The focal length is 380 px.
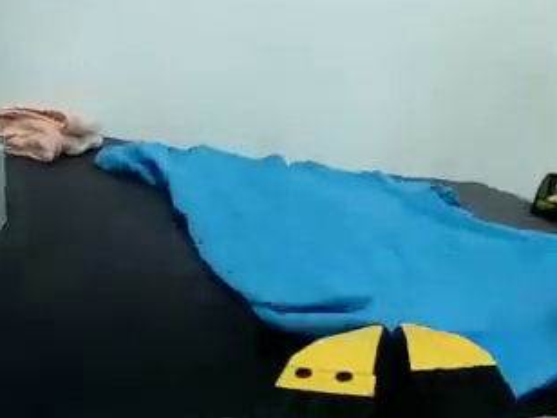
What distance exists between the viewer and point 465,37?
0.83 m

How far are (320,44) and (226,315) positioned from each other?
0.66m

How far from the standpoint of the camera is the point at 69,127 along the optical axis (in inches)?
17.91

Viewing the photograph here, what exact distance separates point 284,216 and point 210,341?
229 mm

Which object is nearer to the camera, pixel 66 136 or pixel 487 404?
pixel 487 404

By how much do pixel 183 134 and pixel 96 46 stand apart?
24.8 cm

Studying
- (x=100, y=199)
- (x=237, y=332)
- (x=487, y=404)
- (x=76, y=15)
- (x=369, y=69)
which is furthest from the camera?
(x=369, y=69)

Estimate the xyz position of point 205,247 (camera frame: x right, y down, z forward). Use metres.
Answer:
(-0.064, 0.033, 0.325)

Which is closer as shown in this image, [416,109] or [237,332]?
[237,332]

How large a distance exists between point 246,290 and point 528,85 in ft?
3.69

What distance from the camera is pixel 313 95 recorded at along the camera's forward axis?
30.60 inches

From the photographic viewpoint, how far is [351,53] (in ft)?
2.51

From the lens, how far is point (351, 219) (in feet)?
1.43

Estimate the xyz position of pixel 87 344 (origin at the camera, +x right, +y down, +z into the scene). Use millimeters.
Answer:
(-106, 74, 179)

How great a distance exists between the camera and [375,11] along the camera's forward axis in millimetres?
744

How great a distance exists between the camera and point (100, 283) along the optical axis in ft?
0.78

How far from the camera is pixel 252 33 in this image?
69.4 cm
